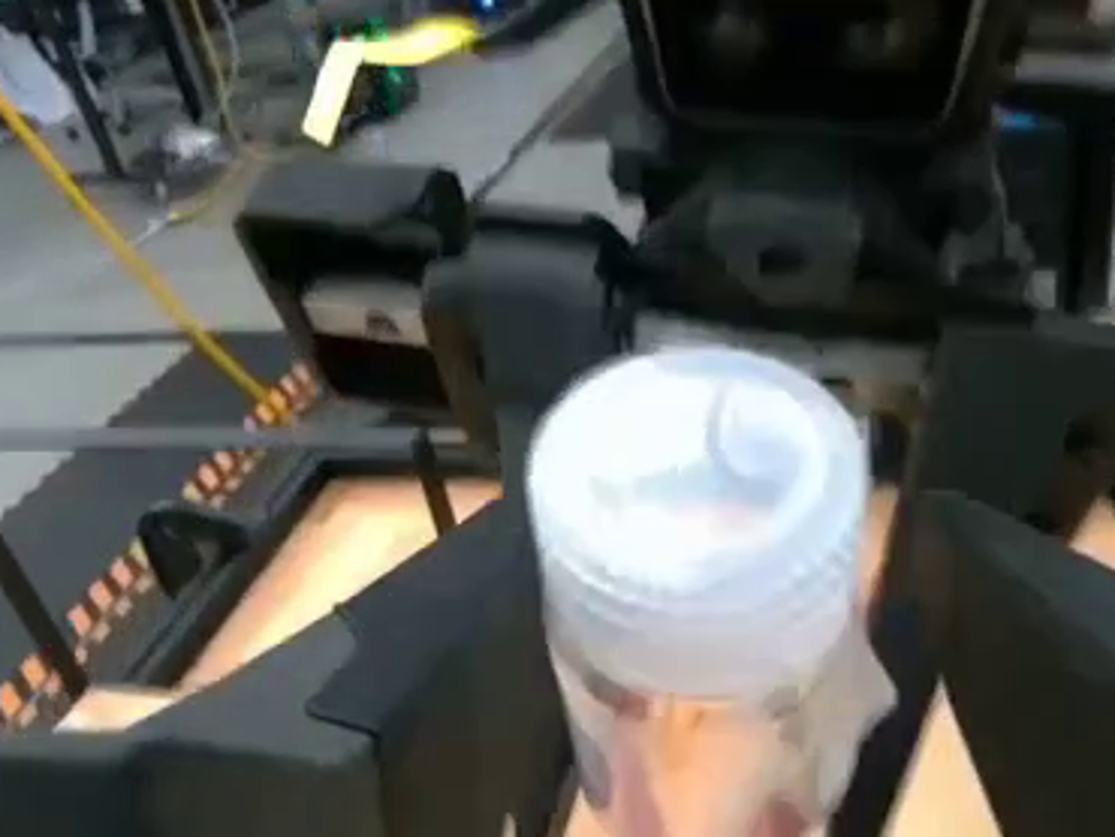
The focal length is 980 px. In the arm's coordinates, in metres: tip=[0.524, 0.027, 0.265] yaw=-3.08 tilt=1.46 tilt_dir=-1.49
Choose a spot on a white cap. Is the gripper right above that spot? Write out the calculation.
White cap: pixel (700, 468)
Spot straight below the gripper: (727, 546)
Error right in the picture ≈ -0.001 m
Error up in the picture ≈ -0.014 m (measured in the arm's xy plane; from this camera angle, the point appears above the landing spot)
Picture right, in the arm's axes = (cos(yaw), sin(yaw)) = (cos(-3.08), sin(-3.08)) = (-0.998, -0.062)
Picture up, in the arm's axes = (-sin(yaw), cos(yaw)) = (0.062, -0.998)
Move = error right × picture right + error up × picture up = -0.001 × (-0.998, -0.062) + (-0.014) × (0.062, -0.998) = (0.000, 0.014) m
Target = tip + move = (0.524, 0.027) + (0.000, 0.014) = (0.524, 0.041) m
Distance to move = √(0.000² + 0.014²) = 0.014 m
Lined up (within 0.02 m)? 0.014 < 0.02, so yes
